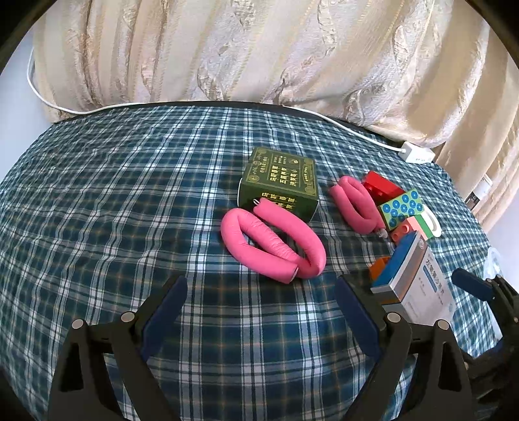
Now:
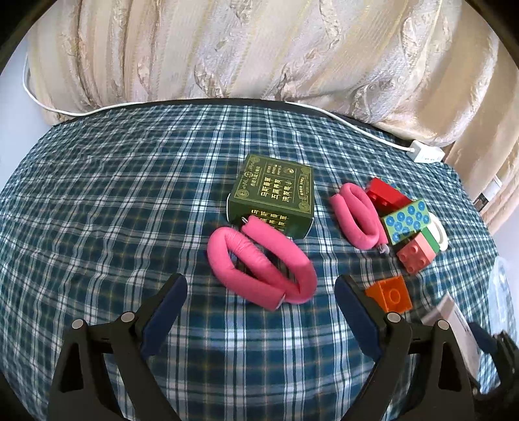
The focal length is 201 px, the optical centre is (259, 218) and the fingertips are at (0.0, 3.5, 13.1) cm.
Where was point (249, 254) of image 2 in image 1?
[261, 232]
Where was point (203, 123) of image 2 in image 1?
[207, 122]
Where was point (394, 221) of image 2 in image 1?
[390, 208]
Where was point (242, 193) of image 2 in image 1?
[253, 178]
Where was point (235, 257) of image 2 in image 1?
[246, 237]
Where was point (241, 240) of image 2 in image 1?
[253, 220]
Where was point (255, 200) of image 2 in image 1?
[265, 183]
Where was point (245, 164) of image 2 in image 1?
[252, 156]
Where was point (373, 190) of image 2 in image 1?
[369, 182]
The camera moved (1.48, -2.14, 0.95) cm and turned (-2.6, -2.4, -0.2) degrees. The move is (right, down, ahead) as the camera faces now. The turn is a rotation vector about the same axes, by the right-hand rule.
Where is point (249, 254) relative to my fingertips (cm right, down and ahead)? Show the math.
Same point in image 1: (261, 232)
Lens distortion: small
Corrected for the turn = (261, 232) rotated by (2.6, 2.4, 0.2) degrees = (269, 223)
Shift in y = 223 − 254 = -31 px
Pixels from centre = 223 − 218 = 5 px
Depth = (focal length × move down − pixels from centre × move ahead) ÷ shift = (201 × (-2.14) − 5 × 0.95) ÷ (-31) = (-430.14 − 4.75) ÷ (-31) = -434.89 ÷ (-31) = 14.0 cm
Right of the camera = (x − centre x) × depth ÷ focal length = (249 − 259) × 14.0 ÷ 201 = -0.7 cm
Down from the camera = (y − centre y) × depth ÷ focal length = (254 − 218) × 14.0 ÷ 201 = 2.5 cm
From the fingertips = (right, down, depth) − fingertips = (-0.7, 2.5, 14.0) − (0.0, 3.5, 13.1) = (-0.7, -1.0, 0.9) cm
Between the fingers? maybe
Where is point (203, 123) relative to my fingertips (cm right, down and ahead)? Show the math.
Same point in image 1: (207, 122)
Lens distortion: noticeable, but triangulation still works here
Corrected for the turn = (207, 122) rotated by (2.6, 2.4, 0.2) degrees = (215, 111)
Shift in x = 215 − 203 = 12 px
Pixels from centre = 215 − 259 = -44 px
Depth = (focal length × move right − pixels from centre × move ahead) ÷ shift = (201 × 1.48 − (-44) × 0.95) ÷ 12 = (297.48 − (-41.8)) ÷ 12 = 339.28 ÷ 12 = 28.3 cm
Right of the camera ≈ -8.8 cm
Down from the camera ≈ -15.2 cm
From the fingertips = (right, down, depth) − fingertips = (-8.8, -15.2, 28.3) − (0.0, 3.5, 13.1) = (-8.8, -18.7, 15.2) cm
Between the fingers? no
